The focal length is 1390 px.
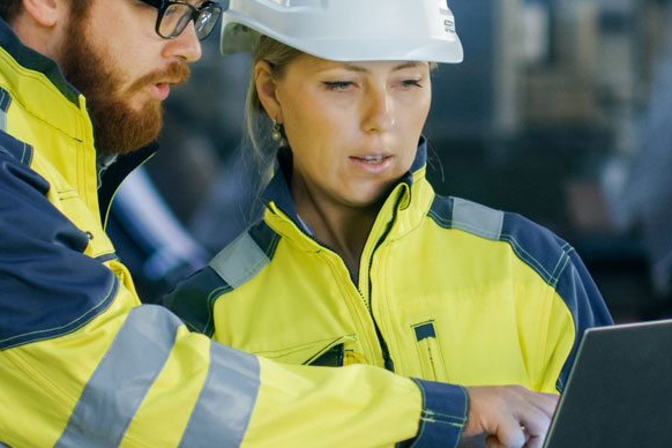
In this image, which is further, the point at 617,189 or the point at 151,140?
the point at 617,189

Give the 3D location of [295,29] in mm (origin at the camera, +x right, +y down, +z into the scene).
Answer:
(-49, -234, 1667)

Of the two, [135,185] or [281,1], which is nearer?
[281,1]

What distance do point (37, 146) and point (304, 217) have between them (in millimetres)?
387

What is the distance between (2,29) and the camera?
4.76ft

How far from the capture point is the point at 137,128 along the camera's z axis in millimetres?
1584

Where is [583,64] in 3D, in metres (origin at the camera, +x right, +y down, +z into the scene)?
(2.13, -1.38, 11.97)

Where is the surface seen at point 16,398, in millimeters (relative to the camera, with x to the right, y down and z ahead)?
(-301, 165, 1313)

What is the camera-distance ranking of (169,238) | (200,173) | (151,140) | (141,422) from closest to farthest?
(141,422) < (151,140) < (169,238) < (200,173)

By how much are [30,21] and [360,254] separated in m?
0.47

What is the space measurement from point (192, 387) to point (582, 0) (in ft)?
38.7

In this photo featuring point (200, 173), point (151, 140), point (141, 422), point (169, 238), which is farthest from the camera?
point (200, 173)

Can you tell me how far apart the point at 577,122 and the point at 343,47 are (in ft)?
34.3

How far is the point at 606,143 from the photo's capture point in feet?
38.2

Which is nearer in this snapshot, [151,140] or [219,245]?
[151,140]

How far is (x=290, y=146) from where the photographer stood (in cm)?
171

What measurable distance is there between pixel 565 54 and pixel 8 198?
11164 millimetres

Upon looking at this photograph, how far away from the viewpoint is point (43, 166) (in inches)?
55.5

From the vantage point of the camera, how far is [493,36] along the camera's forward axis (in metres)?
12.8

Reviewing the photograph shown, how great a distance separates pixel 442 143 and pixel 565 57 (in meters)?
2.64

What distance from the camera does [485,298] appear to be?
5.14 feet

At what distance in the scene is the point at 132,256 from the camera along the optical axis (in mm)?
5320

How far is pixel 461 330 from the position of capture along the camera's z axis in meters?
1.56
